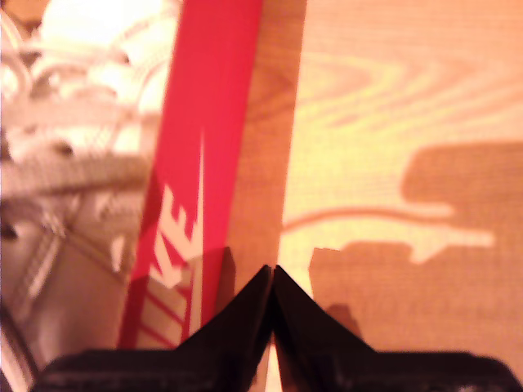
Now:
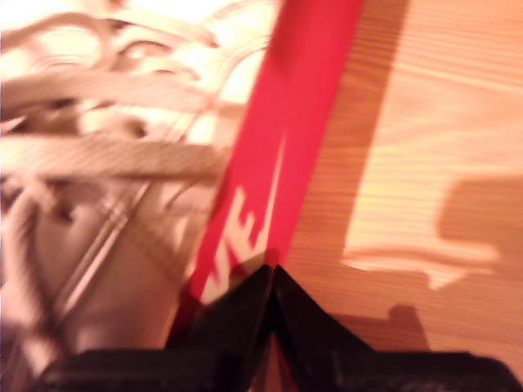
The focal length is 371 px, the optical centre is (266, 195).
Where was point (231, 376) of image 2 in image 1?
on the gripper
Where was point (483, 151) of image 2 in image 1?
[323, 119]
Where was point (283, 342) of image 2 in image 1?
on the gripper
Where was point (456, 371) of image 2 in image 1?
on the gripper
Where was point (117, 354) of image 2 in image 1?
on the gripper
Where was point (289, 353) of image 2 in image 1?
on the gripper
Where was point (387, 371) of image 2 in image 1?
on the gripper
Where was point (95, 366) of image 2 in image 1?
on the gripper
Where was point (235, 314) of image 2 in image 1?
on the gripper
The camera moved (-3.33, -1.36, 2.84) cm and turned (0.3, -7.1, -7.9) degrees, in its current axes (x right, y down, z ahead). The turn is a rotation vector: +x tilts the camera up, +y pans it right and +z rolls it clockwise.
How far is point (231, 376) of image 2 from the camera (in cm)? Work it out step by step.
Match in image 1: it moves with the camera, so can't triangulate
Estimated depth ~ 6.4 cm
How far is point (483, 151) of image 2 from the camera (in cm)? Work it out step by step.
Match in image 1: (323, 119)
Lens distortion: small
Corrected for the turn = (323, 119) rotated by (-0.3, 7.1, 7.9) degrees = (381, 131)
Shift in x = 381 - 483 = -102 px
Pixels from centre = 381 - 266 = 115 px
Depth = (focal length * move right - pixels from centre * move ahead) / shift = (371 * (-3.33) - 115 * 2.84) / (-102) = (-1235.43 - 326.6) / (-102) = -1562.03 / (-102) = 15.3 cm
